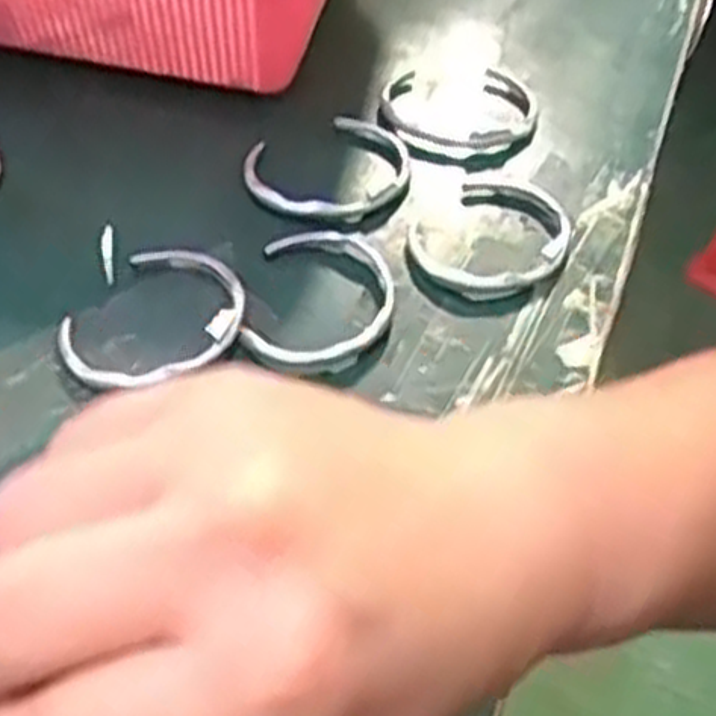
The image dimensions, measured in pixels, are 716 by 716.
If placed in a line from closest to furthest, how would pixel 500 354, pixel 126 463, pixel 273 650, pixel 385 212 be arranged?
pixel 273 650 < pixel 126 463 < pixel 500 354 < pixel 385 212

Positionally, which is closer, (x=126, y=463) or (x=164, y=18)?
(x=126, y=463)

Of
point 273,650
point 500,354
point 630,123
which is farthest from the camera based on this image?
point 630,123

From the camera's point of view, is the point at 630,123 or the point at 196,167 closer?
the point at 196,167

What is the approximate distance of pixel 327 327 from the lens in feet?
1.346

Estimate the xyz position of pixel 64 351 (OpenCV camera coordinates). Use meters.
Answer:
(-0.099, -0.002, 0.392)

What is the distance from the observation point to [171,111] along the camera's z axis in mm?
485

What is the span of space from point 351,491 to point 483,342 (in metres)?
0.223

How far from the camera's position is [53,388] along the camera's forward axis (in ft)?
1.251

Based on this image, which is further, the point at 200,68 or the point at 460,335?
the point at 200,68

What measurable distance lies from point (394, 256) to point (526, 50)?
0.154 metres

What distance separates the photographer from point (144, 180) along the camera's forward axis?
453 millimetres

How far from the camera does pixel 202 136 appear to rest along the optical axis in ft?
1.558

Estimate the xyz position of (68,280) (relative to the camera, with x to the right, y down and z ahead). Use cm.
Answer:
(-10.2, -2.7, 41.5)

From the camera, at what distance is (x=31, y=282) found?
0.417 meters

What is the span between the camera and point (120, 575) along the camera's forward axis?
0.598 ft

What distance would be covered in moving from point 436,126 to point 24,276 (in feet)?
0.594

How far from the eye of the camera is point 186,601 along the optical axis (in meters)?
0.179

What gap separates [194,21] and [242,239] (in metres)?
0.095

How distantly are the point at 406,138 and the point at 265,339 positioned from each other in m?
0.129

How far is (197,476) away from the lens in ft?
0.624

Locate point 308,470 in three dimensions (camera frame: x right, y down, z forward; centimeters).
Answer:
(-0.8, 1.9, 19.3)

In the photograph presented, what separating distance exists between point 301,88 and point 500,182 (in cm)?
9.6
